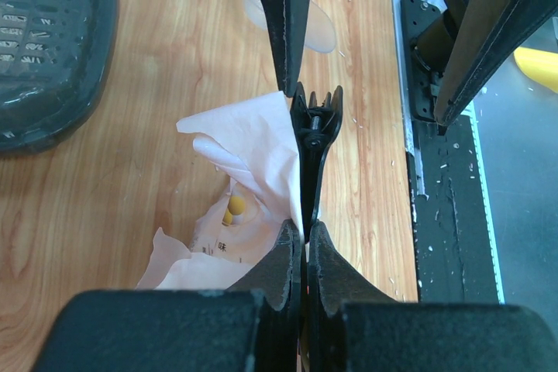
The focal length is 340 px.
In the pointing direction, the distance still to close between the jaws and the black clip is 1.7 inches.
